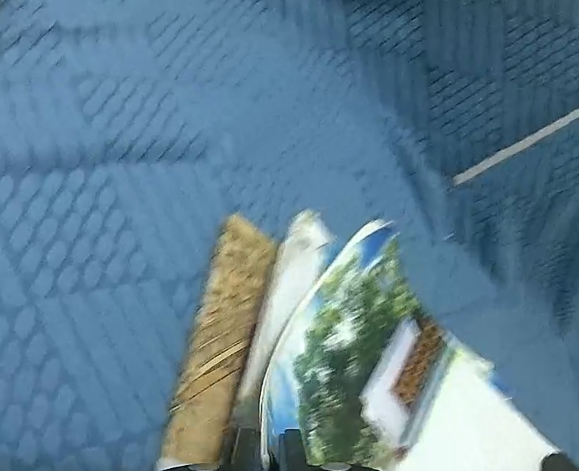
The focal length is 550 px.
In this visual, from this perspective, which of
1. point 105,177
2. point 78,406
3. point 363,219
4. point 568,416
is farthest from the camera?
point 568,416

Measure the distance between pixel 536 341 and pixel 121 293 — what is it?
46.1cm

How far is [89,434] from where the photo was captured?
20.7cm

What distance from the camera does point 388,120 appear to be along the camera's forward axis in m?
0.47

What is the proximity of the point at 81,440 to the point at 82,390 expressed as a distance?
0.84 inches

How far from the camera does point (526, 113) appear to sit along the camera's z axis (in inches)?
16.81

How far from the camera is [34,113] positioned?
0.24 metres

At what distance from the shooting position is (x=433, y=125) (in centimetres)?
46.8

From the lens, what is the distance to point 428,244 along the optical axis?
451mm

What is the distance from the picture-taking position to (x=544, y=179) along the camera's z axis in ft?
1.47

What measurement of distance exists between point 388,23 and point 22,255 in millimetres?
333

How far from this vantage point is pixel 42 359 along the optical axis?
0.21 m

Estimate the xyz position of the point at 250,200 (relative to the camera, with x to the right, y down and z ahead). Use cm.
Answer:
(-2.3, -2.1, 32.5)

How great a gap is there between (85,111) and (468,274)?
35.7 cm

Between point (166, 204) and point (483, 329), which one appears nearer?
point (166, 204)

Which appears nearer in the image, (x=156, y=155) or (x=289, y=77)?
(x=156, y=155)

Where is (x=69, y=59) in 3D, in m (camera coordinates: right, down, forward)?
(-0.116, -0.099, 0.271)

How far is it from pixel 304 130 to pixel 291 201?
2.63 inches

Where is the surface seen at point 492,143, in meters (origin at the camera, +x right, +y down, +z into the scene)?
(0.175, -0.084, 0.455)

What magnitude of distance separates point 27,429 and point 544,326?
1.731ft

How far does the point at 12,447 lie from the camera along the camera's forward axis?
18.3 centimetres

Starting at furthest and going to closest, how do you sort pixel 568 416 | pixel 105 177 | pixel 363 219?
pixel 568 416 > pixel 363 219 > pixel 105 177
